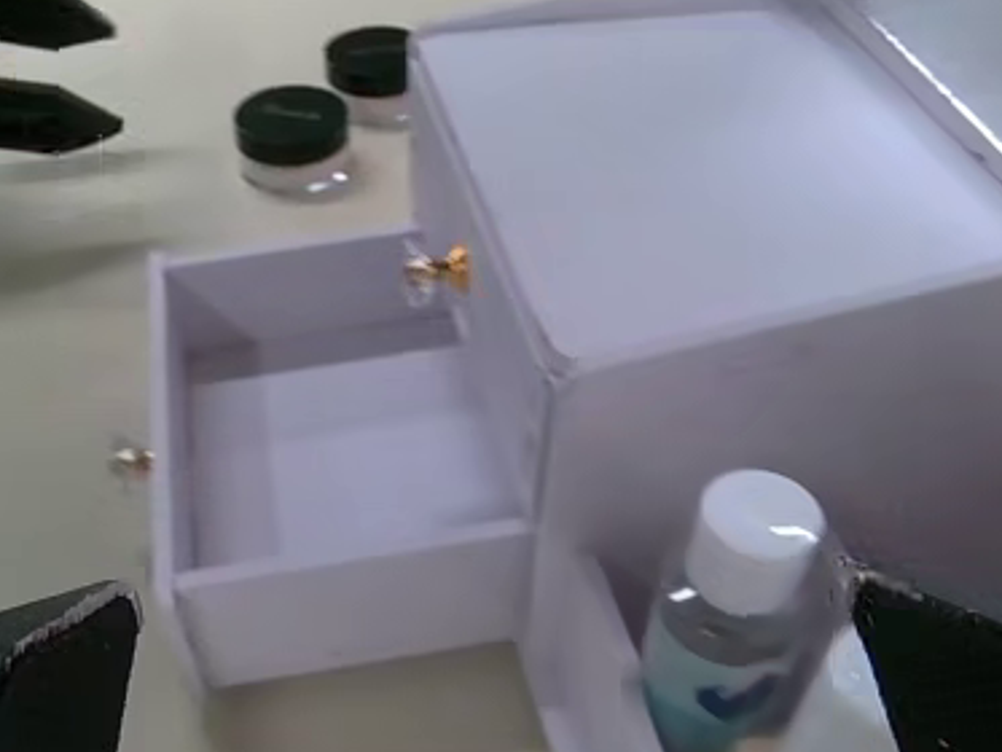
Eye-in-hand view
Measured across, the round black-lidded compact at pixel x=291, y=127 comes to 5cm.
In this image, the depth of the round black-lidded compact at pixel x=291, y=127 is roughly 47cm.
